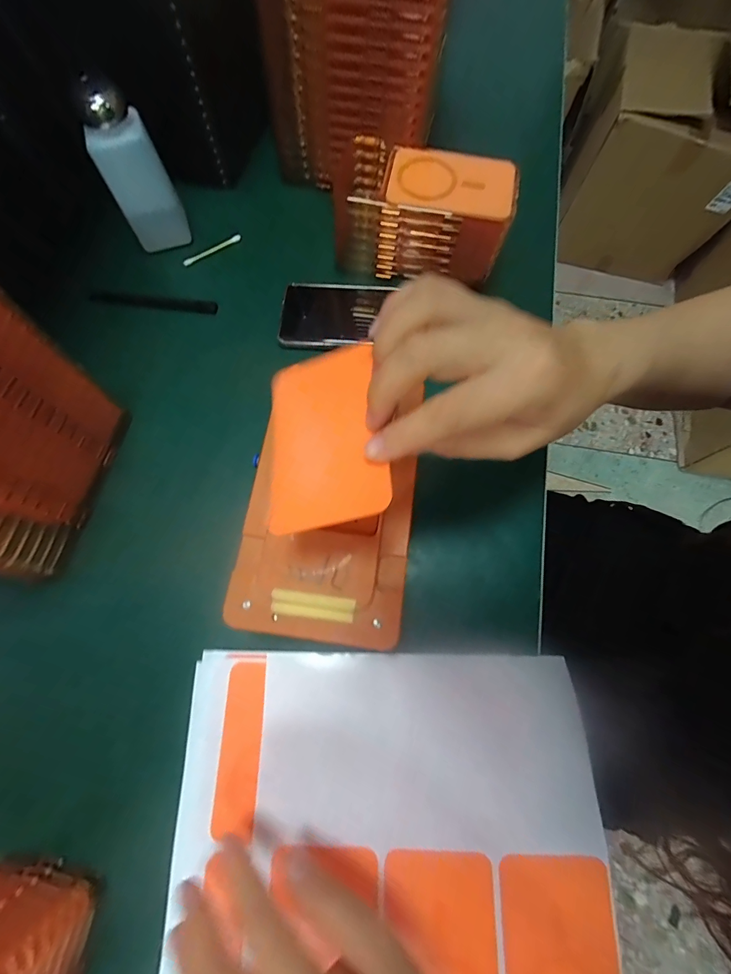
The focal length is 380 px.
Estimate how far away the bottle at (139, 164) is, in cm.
37.2
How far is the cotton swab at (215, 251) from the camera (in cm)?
42.5
